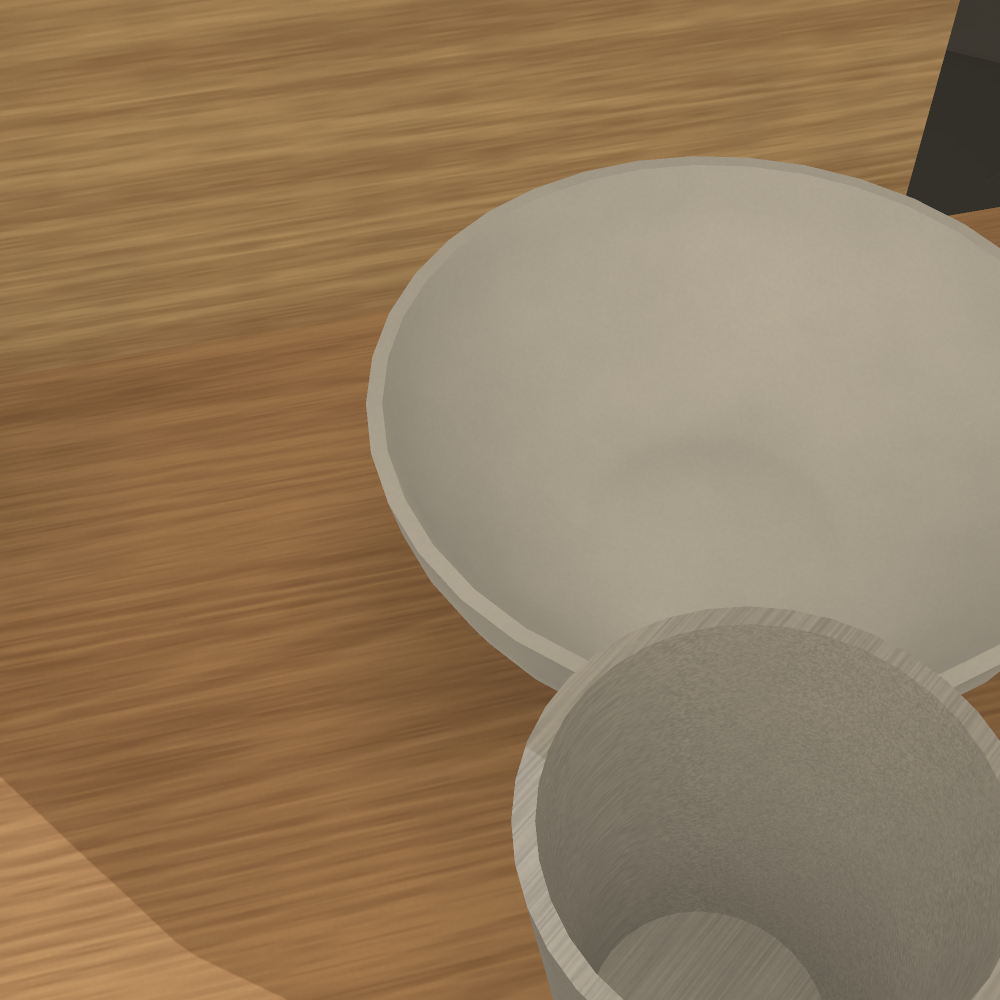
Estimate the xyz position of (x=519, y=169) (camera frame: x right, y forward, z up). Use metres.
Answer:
(0.010, 0.731, 0.168)

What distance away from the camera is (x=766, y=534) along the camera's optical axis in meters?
0.303

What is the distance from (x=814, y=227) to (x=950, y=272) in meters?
0.031

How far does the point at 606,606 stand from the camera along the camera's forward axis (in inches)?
11.45

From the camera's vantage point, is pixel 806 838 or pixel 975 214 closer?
pixel 806 838

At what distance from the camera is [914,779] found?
202 millimetres

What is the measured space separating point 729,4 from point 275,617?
49.5 centimetres

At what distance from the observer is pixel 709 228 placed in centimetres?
31.8

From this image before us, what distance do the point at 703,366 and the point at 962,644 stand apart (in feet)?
0.302

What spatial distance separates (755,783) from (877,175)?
25.04 inches

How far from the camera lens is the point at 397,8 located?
644 mm

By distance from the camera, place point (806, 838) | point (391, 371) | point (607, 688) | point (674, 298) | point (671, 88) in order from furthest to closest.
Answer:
point (671, 88), point (674, 298), point (391, 371), point (806, 838), point (607, 688)

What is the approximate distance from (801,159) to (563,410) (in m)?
0.505

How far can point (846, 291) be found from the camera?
316 mm

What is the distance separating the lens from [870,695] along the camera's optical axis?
0.200 meters

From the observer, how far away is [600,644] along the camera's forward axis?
284 mm

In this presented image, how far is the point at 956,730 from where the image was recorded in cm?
19.0

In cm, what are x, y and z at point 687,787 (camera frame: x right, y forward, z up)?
(2.9, 22.4, -4.5)

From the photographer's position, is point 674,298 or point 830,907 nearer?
point 830,907

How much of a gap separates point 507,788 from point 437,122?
48.9 centimetres

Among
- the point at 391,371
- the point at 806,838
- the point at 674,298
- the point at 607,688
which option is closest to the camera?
the point at 607,688

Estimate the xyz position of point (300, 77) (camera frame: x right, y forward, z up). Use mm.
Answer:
(-91, 659, 193)
